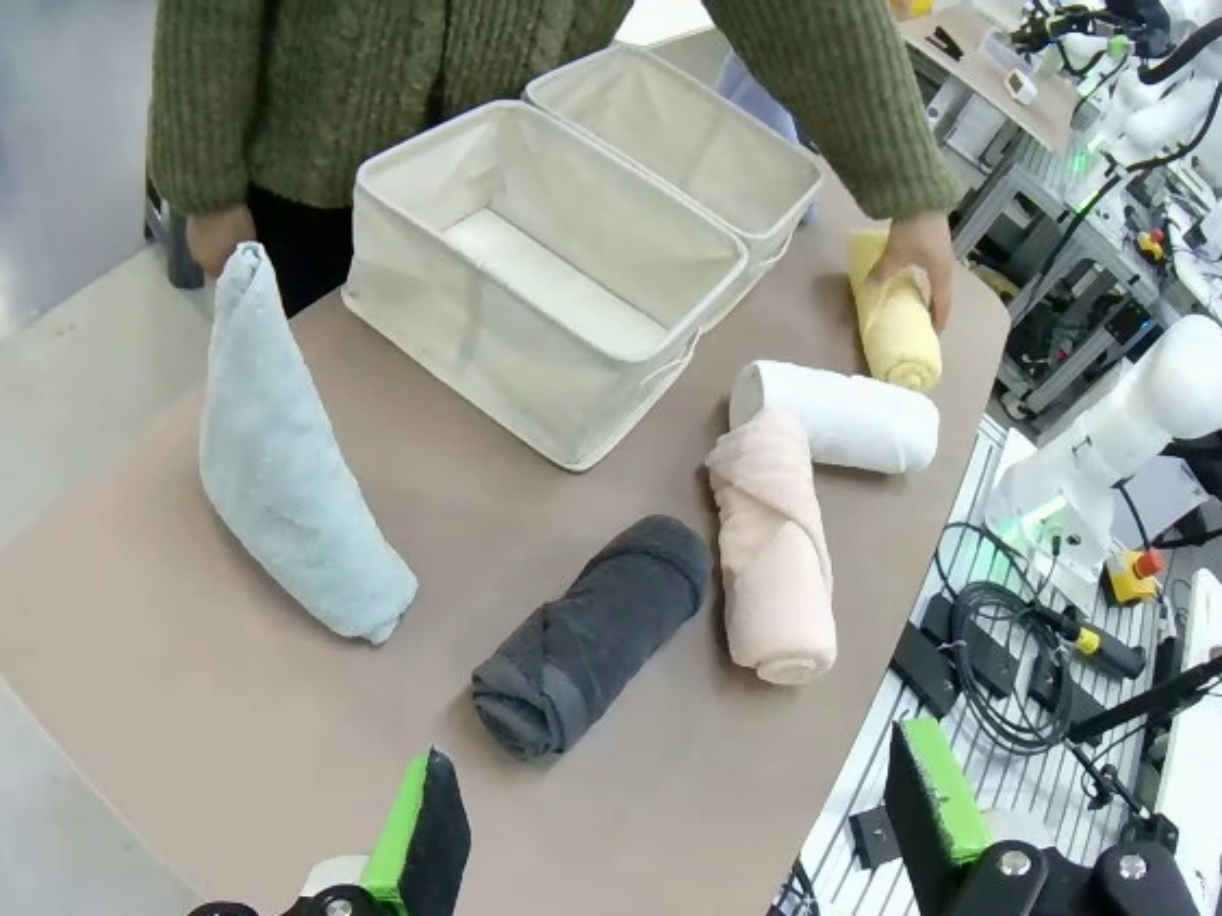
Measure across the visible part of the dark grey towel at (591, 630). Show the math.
Physical size ≈ 6.9 cm
Edge pixels: (561, 600), (634, 673)
Size in the image = √((634 − 561)² + (673 − 600)²) = 103 px
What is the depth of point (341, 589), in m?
0.495
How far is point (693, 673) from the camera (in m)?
0.595
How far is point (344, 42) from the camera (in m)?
0.546
